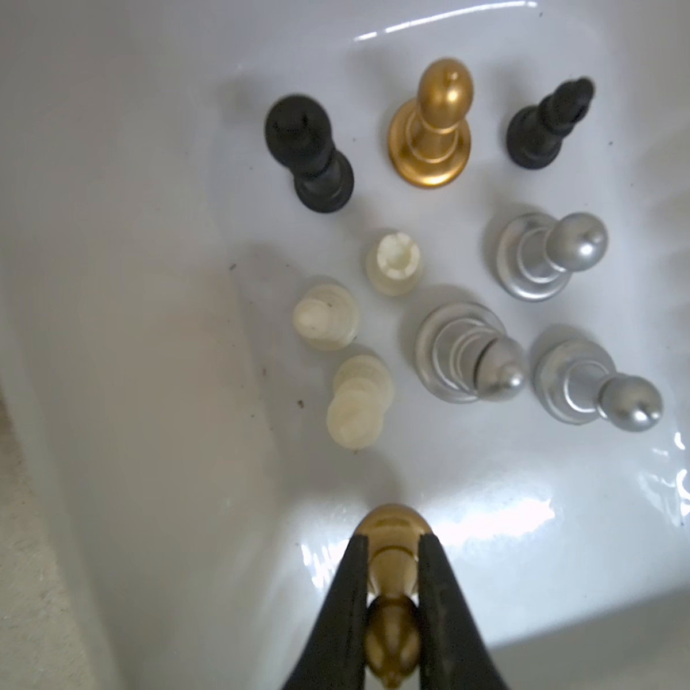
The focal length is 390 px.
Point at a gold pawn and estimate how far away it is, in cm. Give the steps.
Location: (429, 130)
Edges: (427, 187), (432, 63)
Apparent size = sqrt((432 - 427)^2 + (187 - 63)^2) = 124 px
Real size: about 3.3 cm
Depth = focal length * real size / apparent size = 390 * 3.3 / 124 = 10.4 cm
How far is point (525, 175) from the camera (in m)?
0.123
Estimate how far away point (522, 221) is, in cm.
11.8
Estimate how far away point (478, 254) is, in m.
0.125
